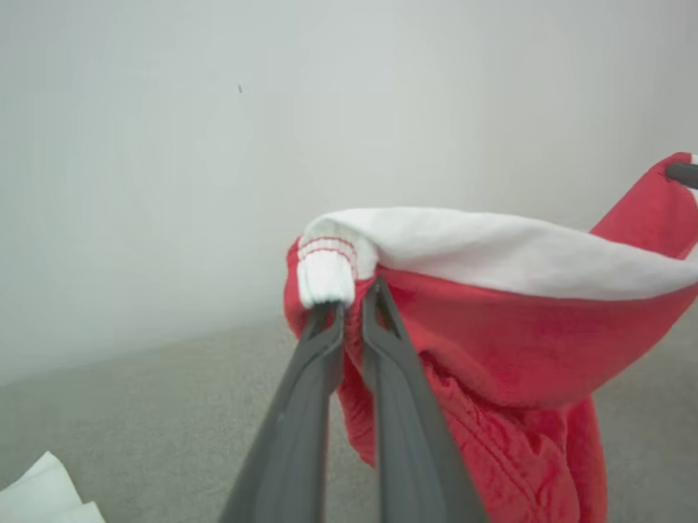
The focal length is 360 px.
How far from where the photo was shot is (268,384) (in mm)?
299

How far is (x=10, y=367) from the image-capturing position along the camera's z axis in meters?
0.43

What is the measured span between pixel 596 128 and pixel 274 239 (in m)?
0.68

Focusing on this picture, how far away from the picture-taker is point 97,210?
40.7cm

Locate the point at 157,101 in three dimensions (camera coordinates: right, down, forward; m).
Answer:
(-0.219, -0.183, 0.393)

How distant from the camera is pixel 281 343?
0.35 metres

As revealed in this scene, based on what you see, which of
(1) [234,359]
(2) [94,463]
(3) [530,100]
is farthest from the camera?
(3) [530,100]

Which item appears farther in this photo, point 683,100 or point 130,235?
point 683,100

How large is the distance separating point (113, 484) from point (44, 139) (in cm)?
35.5

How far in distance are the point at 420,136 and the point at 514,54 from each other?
214 mm

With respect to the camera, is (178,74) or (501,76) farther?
(501,76)

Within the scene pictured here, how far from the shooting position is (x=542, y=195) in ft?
2.33

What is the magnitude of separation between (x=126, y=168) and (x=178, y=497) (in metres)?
0.35

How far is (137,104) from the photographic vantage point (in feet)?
1.26

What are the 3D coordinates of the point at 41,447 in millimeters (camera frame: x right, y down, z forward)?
(-225, 137, 250)

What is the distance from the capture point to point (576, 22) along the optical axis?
23.23 inches

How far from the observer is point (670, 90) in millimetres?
755

